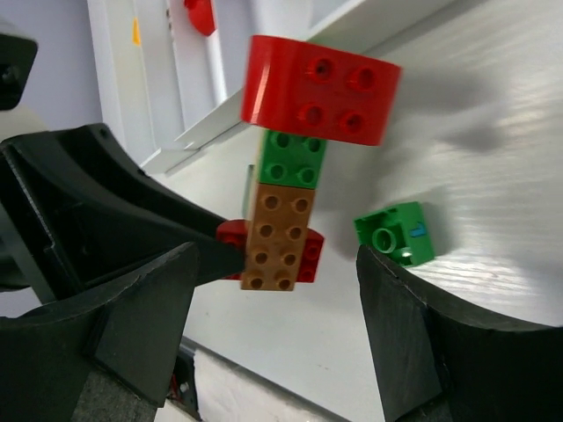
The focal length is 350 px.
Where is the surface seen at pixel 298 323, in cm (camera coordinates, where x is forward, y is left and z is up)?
(27.9, -0.8, -9.3)

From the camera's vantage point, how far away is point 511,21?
5.64 inches

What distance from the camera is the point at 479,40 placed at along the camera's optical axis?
6.04 inches

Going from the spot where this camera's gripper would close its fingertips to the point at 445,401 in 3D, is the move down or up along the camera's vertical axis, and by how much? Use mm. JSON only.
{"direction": "down", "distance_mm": 20}

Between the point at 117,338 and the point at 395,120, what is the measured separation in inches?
6.63

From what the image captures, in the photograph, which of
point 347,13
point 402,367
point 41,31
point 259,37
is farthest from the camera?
point 41,31

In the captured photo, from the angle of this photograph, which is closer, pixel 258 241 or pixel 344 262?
pixel 258 241

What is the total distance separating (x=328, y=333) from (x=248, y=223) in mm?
120

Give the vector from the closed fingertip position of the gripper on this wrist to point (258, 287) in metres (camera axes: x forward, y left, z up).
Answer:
(0.041, 0.012, -0.024)

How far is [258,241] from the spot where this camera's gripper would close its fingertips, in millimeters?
32

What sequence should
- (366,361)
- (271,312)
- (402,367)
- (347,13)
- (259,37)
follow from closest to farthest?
(402,367)
(259,37)
(347,13)
(366,361)
(271,312)

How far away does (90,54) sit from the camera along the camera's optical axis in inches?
30.29

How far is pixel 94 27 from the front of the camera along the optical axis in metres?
0.69

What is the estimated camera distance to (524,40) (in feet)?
0.46

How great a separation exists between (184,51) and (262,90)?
24.4cm

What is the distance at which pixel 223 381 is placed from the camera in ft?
1.28

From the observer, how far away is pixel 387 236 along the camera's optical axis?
18.8 cm

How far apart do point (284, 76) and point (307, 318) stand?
0.20 metres

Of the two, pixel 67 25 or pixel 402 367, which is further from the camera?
pixel 67 25

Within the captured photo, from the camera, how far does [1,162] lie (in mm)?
154

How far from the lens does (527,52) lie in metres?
0.14

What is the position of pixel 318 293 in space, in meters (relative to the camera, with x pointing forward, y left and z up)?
(0.257, -0.022, -0.062)

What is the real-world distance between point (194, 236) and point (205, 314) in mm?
275

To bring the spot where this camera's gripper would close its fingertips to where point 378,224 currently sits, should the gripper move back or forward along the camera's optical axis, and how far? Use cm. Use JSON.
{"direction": "forward", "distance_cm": 4.1}

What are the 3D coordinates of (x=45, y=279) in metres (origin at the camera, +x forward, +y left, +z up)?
(0.166, 0.119, -0.034)

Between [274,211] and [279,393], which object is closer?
[274,211]

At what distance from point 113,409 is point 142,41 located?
401 mm
